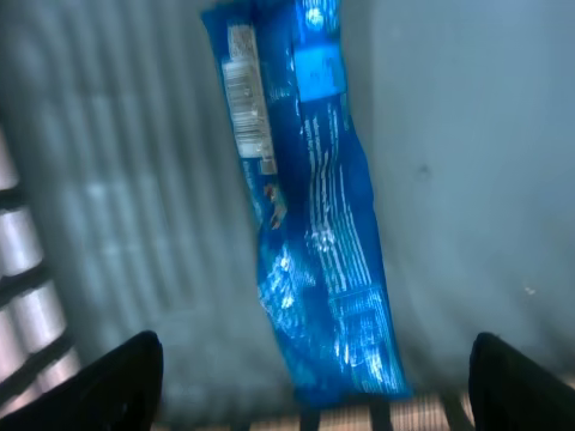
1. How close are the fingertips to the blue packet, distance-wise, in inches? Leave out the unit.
3.1
